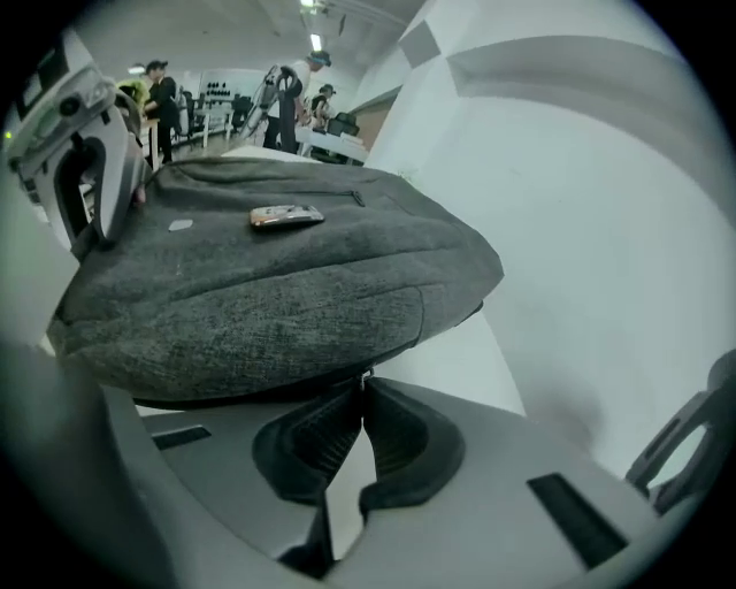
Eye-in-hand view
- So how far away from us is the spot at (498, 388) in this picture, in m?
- 0.180 meters
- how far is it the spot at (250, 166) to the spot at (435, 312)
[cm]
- 30.2 centimeters
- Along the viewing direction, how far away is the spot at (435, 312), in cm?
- 11.3 centimeters
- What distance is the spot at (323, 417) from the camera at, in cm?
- 6.6 centimeters
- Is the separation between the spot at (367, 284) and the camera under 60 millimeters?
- no
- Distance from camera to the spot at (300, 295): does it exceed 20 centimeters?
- no
